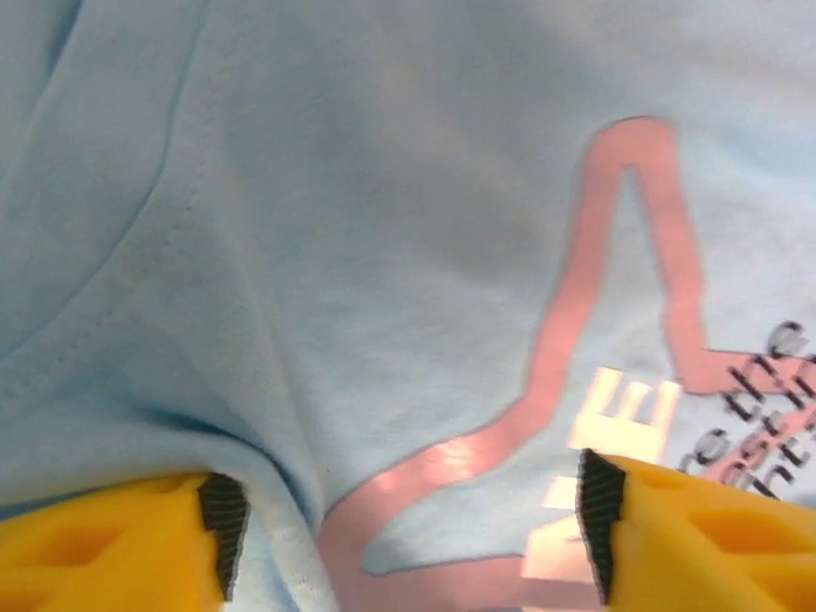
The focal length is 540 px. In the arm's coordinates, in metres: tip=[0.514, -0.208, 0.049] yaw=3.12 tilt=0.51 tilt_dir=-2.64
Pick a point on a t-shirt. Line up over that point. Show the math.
T-shirt: pixel (360, 236)
Going straight down, the gripper lands at: (368, 434)
Gap right in the picture ≈ -0.001 m
Gap up in the picture ≈ 0.042 m
Picture right, in the arm's axes = (cos(yaw), sin(yaw)) = (cos(3.12), sin(3.12)) = (-1.000, 0.022)
Picture up, in the arm's axes = (-sin(yaw), cos(yaw)) = (-0.022, -1.000)
Move = gap right × picture right + gap up × picture up = -0.001 × (-1.000, 0.022) + 0.042 × (-0.022, -1.000) = (0.000, -0.042) m
New position = tip + move = (0.514, -0.208) + (0.000, -0.042) = (0.514, -0.250) m
Length of the move = √(0.000² + (-0.042)²) = 0.042 m
Already lined up (within 0.02 m)? 0.042 ≥ 0.02, so no
